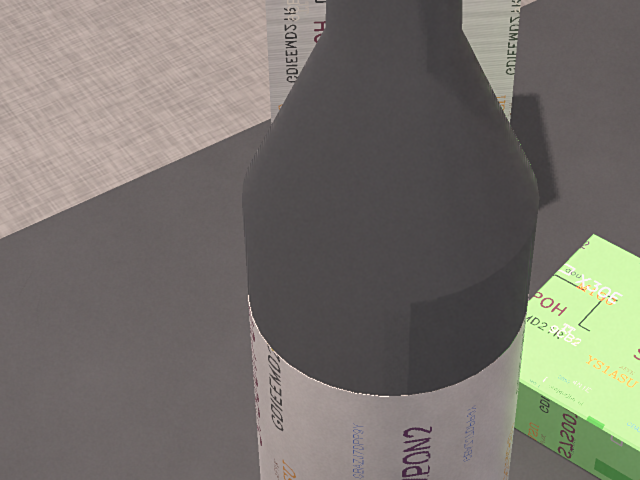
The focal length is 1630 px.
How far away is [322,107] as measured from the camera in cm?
38.1

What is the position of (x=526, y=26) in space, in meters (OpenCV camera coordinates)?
(0.096, -0.100, 0.762)

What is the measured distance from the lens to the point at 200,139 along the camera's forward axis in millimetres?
2033

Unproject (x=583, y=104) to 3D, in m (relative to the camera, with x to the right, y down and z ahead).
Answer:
(0.117, -0.060, 0.723)

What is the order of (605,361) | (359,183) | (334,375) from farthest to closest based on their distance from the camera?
(605,361), (334,375), (359,183)

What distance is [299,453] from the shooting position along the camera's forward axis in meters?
0.449

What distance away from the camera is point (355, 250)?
38.7 centimetres

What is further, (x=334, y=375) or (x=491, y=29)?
(x=491, y=29)

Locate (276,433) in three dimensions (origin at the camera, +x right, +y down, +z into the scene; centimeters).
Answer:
(-1.2, 5.4, 45.4)

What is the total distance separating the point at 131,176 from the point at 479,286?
1.616 metres

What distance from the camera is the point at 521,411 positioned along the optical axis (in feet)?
1.927

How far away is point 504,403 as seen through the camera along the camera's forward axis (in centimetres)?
44.5

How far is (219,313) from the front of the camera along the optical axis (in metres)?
0.639

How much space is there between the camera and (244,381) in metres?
0.615

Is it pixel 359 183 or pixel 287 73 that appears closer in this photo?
pixel 359 183

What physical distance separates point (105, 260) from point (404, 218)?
0.297 m

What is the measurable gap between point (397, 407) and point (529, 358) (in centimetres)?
17.3

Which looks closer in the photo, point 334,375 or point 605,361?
point 334,375

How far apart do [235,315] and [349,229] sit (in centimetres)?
25.7

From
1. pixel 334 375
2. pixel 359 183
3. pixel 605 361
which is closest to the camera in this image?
pixel 359 183

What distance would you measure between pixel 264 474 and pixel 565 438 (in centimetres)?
14.1

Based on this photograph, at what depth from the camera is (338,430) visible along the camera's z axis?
0.431m
